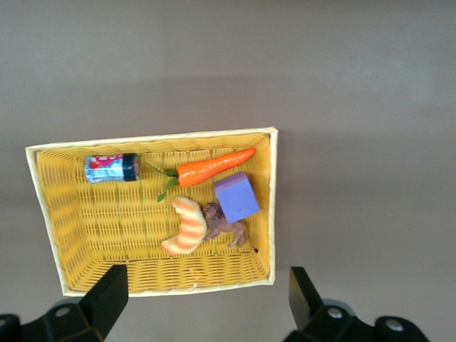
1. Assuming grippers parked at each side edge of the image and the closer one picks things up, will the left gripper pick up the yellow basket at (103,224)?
yes
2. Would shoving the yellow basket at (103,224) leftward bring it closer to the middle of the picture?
no
